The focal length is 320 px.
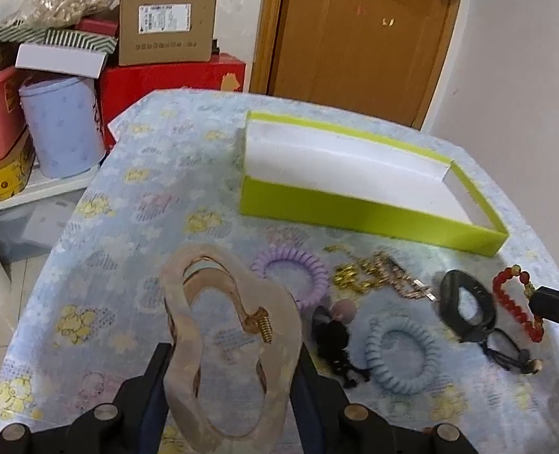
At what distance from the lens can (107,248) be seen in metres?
0.192

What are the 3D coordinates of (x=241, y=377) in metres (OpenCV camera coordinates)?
(-0.017, 0.075, 0.147)

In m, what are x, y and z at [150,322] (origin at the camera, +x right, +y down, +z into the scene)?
(-0.070, 0.052, 0.159)

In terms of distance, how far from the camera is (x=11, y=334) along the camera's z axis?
54.4 cm

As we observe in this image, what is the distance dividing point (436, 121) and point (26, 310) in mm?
1750

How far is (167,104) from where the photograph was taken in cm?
40.9

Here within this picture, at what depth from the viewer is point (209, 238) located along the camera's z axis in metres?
0.219

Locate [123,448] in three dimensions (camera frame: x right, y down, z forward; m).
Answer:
(-0.035, 0.051, 0.054)

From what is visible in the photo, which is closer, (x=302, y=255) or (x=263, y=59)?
(x=302, y=255)

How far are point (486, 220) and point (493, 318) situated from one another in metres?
0.154

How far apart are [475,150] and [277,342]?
1568mm

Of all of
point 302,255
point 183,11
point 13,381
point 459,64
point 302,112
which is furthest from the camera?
point 459,64

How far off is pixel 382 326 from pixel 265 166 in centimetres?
18.8

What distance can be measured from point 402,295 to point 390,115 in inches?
52.05

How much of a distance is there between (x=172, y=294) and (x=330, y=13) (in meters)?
1.129

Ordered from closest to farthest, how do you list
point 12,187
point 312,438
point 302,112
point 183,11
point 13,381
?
1. point 312,438
2. point 13,381
3. point 302,112
4. point 12,187
5. point 183,11

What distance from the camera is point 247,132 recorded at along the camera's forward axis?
12.95 inches

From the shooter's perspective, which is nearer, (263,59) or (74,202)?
(74,202)

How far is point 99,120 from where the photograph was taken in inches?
27.39

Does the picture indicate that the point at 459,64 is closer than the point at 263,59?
No

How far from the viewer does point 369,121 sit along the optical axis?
20.52 inches

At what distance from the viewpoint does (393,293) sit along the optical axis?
0.714ft

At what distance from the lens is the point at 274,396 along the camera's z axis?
8.7cm
